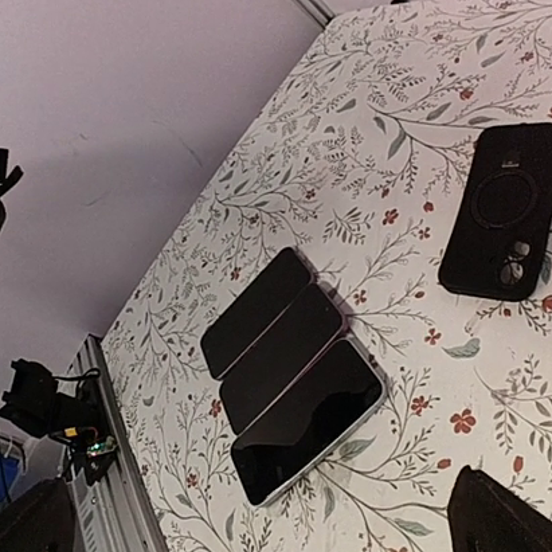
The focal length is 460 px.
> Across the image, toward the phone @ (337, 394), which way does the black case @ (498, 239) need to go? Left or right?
left
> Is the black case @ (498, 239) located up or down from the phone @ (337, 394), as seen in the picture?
up
